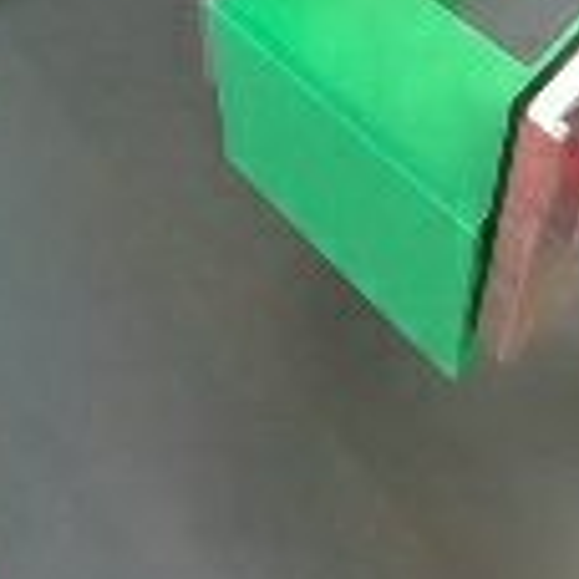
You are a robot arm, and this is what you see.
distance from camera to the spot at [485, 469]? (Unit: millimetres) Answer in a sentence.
The range from the camera to the spot at [485, 469] is 197 millimetres.
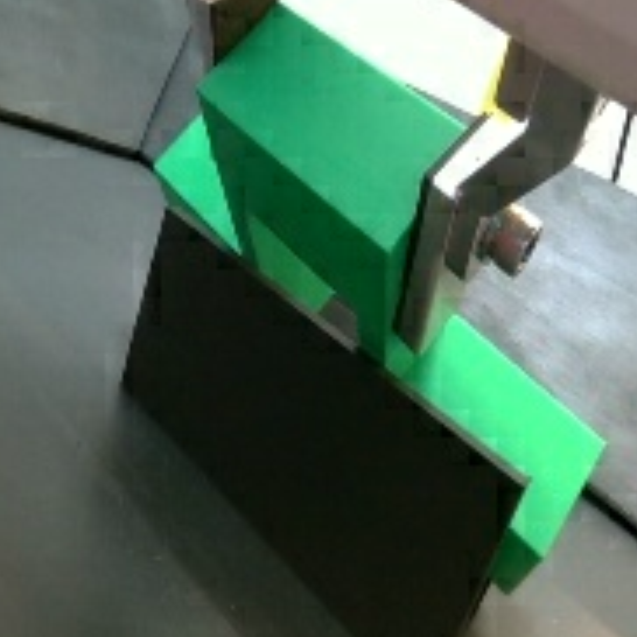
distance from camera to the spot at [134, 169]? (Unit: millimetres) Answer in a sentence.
The range from the camera to the spot at [134, 169] is 469 millimetres.
